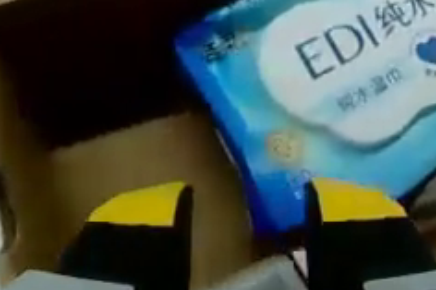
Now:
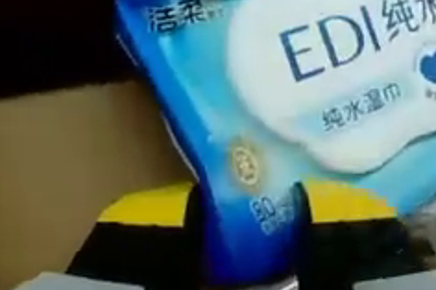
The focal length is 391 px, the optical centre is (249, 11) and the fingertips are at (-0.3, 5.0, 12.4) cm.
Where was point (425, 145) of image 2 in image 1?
[433, 114]
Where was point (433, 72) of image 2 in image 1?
[429, 55]
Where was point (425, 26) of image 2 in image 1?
[417, 20]
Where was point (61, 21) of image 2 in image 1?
[139, 66]
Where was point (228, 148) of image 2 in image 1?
[266, 136]
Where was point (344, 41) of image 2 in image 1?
[347, 43]
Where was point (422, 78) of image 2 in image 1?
[419, 61]
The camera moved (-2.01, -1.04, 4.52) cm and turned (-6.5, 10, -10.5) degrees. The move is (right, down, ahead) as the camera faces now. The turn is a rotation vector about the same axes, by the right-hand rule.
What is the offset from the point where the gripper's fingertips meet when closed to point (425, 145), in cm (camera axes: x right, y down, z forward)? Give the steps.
In image 1: (433, 114)
Lens distortion: significant, but it mostly cancels in the depth
Without the rotation = (433, 114) rotated by (6.5, -10, 10.5) degrees = (336, 86)
Shift in x = 336 − 425 = -89 px
Pixels from centre = 336 − 249 = 87 px
Depth = (focal length × move right − pixels from centre × move ahead) / shift = (391 × (-2.01) − 87 × 4.52) / (-89) = (-785.91 − 393.24) / (-89) = -1179.15 / (-89) = 13.2 cm
Right of the camera ≈ 6.7 cm
Down from the camera ≈ 5.1 cm
From the fingertips = (right, down, depth) − fingertips = (6.7, 5.1, 13.2) − (-0.3, 5.0, 12.4) = (7.0, 0.1, 0.8) cm
Is that point where the fingertips would close? no
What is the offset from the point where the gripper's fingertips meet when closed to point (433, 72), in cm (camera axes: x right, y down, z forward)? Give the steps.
In image 1: (429, 55)
Lens distortion: significant, but it mostly cancels in the depth
Without the rotation = (429, 55) rotated by (6.5, -10, 10.5) degrees = (345, 33)
Shift in x = 345 − 433 = -88 px
Pixels from centre = 345 − 249 = 96 px
Depth = (focal length × move right − pixels from centre × move ahead) / shift = (391 × (-2.01) − 96 × 4.52) / (-88) = (-785.91 − 433.92) / (-88) = -1219.83 / (-88) = 13.9 cm
Right of the camera ≈ 7.2 cm
Down from the camera ≈ 2.4 cm
From the fingertips = (right, down, depth) − fingertips = (7.2, 2.4, 13.9) − (-0.3, 5.0, 12.4) = (7.5, -2.6, 1.5) cm
Is that point where the fingertips would close? no
